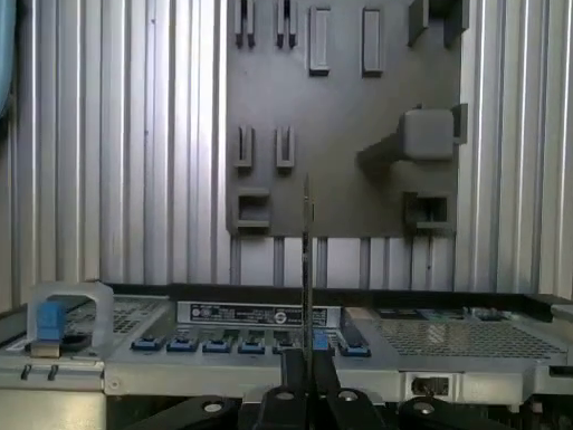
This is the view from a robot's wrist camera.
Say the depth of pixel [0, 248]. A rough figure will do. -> 38 centimeters
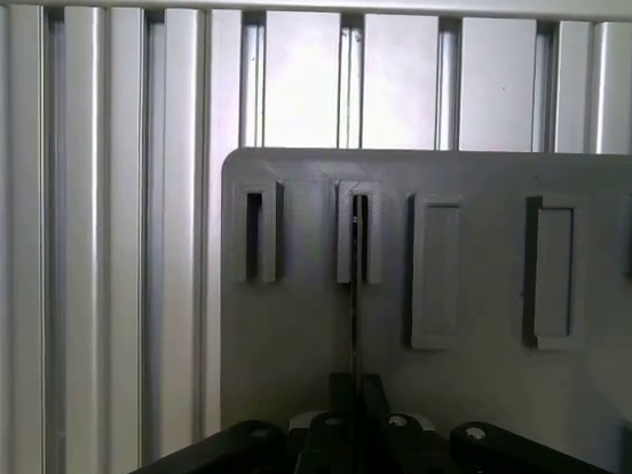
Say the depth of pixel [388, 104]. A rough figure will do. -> 18 centimeters
